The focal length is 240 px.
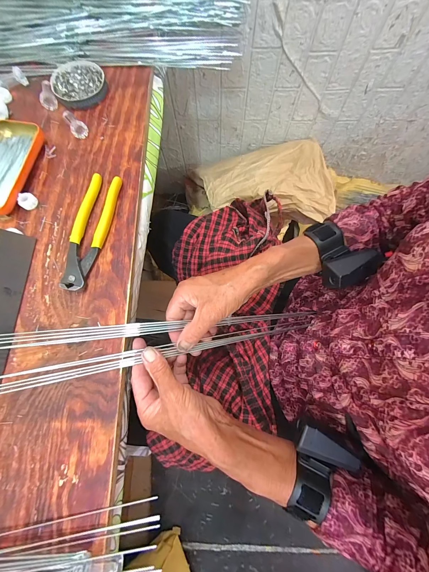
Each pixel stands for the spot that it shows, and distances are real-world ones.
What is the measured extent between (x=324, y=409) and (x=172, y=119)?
3.017ft

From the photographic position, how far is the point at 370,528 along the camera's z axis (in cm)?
22.2

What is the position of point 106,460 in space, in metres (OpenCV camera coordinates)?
(-0.117, 0.190, 0.256)

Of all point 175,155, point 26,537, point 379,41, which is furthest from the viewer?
point 175,155

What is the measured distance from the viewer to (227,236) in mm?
454

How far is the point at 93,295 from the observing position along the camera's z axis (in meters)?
0.299

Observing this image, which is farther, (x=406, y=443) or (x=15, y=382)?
(x=15, y=382)

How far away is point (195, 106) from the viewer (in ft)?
2.465

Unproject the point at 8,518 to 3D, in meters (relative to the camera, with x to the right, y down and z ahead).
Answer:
(-0.212, 0.239, 0.244)

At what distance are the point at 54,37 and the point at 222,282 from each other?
1.686 feet

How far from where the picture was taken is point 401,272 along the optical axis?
214mm

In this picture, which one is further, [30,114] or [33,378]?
[30,114]

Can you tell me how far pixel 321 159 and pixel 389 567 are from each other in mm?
898

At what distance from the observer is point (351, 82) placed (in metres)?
0.688

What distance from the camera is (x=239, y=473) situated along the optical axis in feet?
0.779

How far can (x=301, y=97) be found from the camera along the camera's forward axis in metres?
0.731

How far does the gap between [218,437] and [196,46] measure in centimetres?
59.5

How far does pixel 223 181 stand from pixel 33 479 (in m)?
0.809

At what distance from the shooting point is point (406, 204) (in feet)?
0.851

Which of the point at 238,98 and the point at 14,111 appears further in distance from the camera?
the point at 238,98

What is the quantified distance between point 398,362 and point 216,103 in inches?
33.72

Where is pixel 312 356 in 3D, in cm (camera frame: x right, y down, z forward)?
(13.5, 9.8, 32.7)

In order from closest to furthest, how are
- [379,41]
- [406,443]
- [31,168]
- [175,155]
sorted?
[406,443] → [31,168] → [379,41] → [175,155]
